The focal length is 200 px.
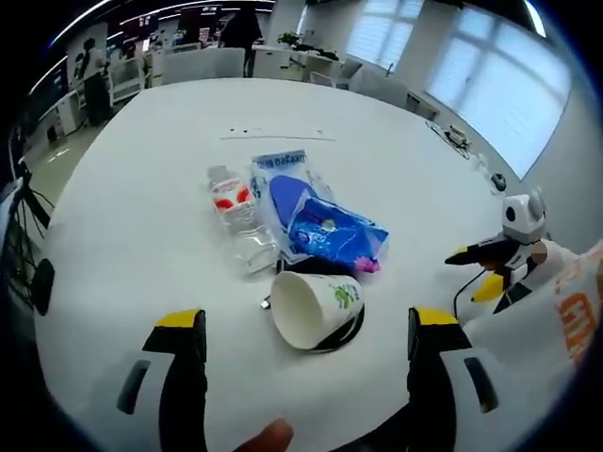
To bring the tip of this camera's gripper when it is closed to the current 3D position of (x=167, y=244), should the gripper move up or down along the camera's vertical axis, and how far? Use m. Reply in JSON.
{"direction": "up", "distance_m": 0.022}

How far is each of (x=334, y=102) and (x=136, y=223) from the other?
80.3 centimetres

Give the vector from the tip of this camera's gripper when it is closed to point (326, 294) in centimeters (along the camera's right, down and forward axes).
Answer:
(1.8, 0.9, 3.5)

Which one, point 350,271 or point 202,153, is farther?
point 202,153

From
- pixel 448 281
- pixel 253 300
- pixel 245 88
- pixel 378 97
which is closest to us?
pixel 253 300

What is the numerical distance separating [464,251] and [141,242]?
1.663 ft

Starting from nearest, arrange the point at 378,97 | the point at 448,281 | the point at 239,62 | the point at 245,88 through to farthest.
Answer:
1. the point at 448,281
2. the point at 245,88
3. the point at 239,62
4. the point at 378,97

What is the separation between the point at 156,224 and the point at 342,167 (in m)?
0.37

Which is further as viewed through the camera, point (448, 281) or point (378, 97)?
point (378, 97)

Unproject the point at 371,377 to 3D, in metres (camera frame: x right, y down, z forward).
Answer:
(0.080, 0.192, 0.184)

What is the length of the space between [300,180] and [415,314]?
28.6 cm

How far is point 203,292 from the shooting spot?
0.20 metres

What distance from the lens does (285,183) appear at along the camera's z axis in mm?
325

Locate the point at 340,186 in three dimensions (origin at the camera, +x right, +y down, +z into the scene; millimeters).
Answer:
(64, -71, 375)

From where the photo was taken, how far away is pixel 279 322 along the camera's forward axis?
0.18 meters

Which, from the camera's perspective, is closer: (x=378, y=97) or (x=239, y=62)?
(x=239, y=62)

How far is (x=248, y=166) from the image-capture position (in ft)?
1.14

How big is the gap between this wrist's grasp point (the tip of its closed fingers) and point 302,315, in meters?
0.05

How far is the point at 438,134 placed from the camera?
102.9 centimetres

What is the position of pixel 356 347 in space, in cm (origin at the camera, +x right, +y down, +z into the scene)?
(6.1, 15.3, 20.7)

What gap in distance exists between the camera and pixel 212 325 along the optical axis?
183mm

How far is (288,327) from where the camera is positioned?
0.17 meters

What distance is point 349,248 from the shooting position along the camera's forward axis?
0.26 m

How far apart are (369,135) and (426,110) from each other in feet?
6.34

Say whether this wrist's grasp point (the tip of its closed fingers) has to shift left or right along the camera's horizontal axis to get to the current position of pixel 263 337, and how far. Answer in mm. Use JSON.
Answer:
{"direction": "left", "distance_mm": 46}

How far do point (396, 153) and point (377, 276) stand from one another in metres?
0.45

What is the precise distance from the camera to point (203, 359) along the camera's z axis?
7.2 centimetres
